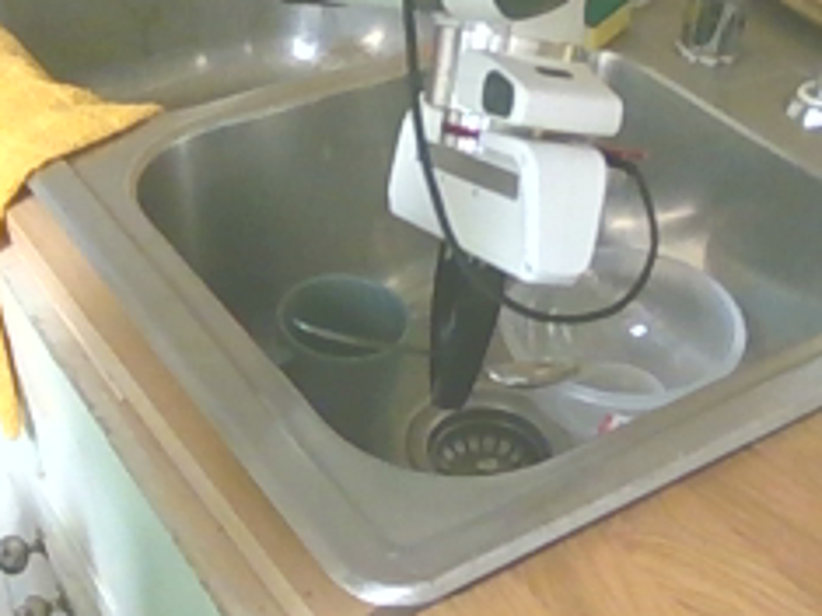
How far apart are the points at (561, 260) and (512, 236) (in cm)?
3.1
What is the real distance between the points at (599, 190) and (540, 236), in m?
0.042
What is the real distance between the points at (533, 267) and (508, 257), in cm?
2.2
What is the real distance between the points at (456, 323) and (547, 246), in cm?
10.9
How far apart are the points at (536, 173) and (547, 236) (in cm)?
3.3
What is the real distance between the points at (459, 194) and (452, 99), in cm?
6.1
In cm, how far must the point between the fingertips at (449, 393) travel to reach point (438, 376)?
1.6
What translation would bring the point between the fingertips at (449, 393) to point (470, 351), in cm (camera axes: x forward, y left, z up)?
-1.9, -1.1, 2.7
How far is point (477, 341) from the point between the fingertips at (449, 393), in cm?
4.1
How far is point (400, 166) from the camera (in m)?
0.878
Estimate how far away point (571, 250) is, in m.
0.722
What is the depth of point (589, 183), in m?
0.721
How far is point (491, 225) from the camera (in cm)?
75.8
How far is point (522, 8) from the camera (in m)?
0.678
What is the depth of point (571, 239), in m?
0.721
